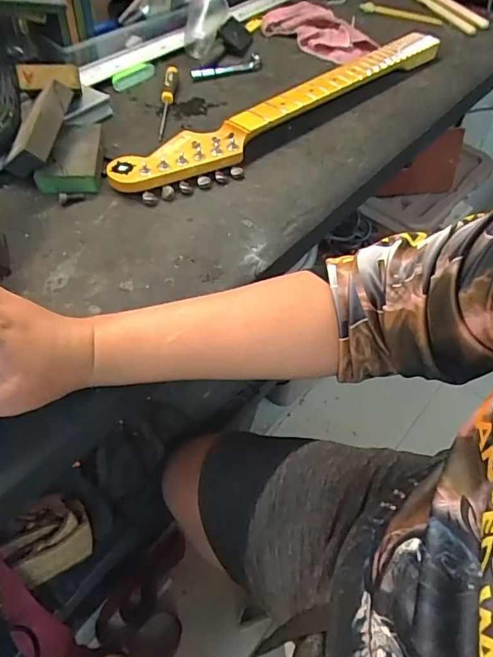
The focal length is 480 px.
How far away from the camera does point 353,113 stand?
72.5 cm

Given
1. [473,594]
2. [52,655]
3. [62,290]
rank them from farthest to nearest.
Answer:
[52,655]
[62,290]
[473,594]

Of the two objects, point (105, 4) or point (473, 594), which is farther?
point (105, 4)

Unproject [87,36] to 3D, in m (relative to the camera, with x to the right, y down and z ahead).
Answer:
(-0.233, -0.428, 0.701)

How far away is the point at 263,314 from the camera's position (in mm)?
399

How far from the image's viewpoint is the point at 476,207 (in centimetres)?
131.6

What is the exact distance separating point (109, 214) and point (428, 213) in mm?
903

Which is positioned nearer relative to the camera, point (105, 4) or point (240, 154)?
point (240, 154)

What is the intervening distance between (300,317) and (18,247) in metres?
0.321

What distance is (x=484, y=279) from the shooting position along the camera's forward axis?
0.318m

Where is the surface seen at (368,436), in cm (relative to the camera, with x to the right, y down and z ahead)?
(30.9, 27.3, 121.7)

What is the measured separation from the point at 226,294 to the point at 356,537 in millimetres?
245

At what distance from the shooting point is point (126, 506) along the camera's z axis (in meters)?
0.723

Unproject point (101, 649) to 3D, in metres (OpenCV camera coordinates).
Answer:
(-0.276, 0.612, 0.911)

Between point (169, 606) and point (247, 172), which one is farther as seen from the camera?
point (169, 606)

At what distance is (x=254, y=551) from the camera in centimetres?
55.2

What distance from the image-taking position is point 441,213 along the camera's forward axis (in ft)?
3.998

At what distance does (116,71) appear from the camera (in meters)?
0.731

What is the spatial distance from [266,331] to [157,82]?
0.501m

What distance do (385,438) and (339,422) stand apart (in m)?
0.126

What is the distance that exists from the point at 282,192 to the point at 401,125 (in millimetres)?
247

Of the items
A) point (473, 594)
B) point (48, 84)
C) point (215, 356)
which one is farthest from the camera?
point (48, 84)

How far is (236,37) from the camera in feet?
2.644
